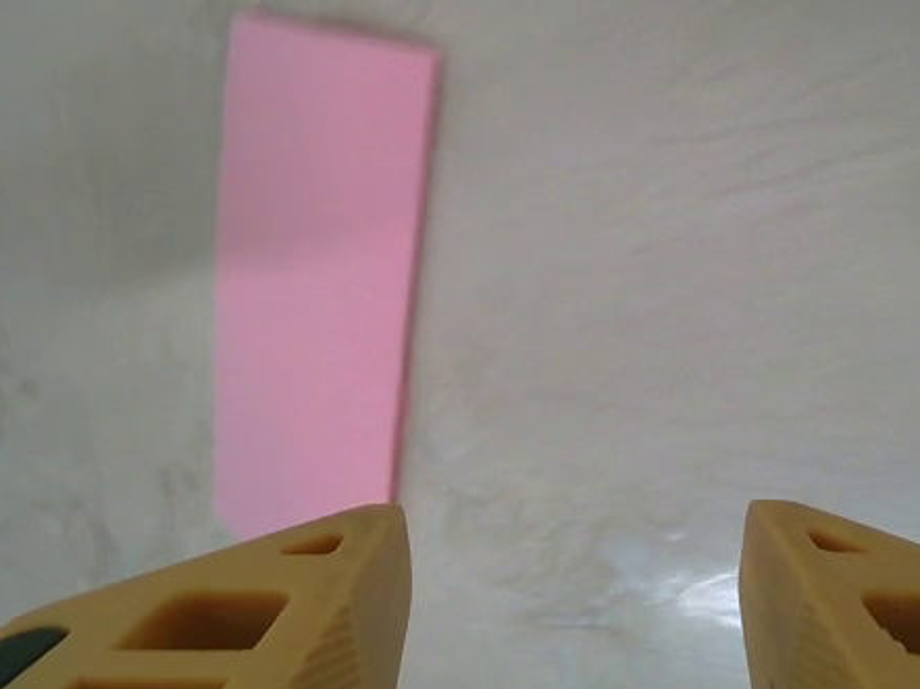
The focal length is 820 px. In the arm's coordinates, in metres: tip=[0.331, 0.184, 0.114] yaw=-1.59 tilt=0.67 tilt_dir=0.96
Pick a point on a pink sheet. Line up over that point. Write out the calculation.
Pink sheet: at (329, 109)
Spot straight below the gripper: (840, 355)
Offset right in the image: about -0.160 m
Offset up in the image: about 0.058 m
Image right, in the arm's axes = (cos(yaw), sin(yaw)) = (cos(-1.59), sin(-1.59)) = (-0.019, -1.000)
Image up, in the arm's axes = (-sin(yaw), cos(yaw)) = (1.000, -0.019)
Move = offset right * image right + offset up * image up = -0.160 * (-0.019, -1.000) + 0.058 * (1.000, -0.019) = (0.061, 0.159) m
Target = tip + move = (0.331, 0.184) + (0.061, 0.159) = (0.392, 0.343) m
Distance to move = sqrt(0.061^2 + 0.159^2) = 0.170 m
Already lined up (within 0.02 m)? 0.170 >= 0.02, so no
